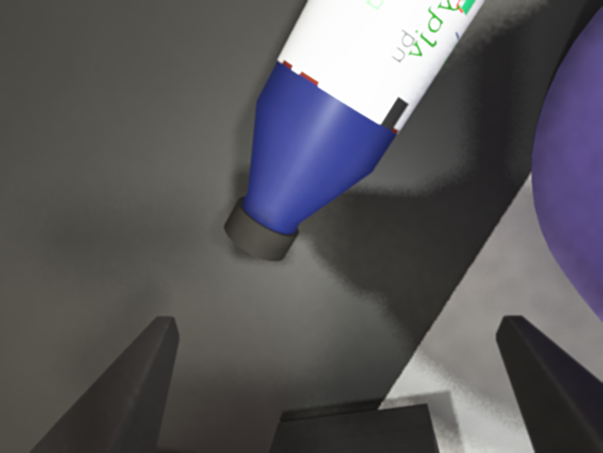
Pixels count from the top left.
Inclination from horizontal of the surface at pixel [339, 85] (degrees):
2
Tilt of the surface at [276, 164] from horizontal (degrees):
26
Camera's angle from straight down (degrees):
18
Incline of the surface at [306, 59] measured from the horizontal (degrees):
30
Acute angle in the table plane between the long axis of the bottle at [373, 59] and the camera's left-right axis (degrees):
59
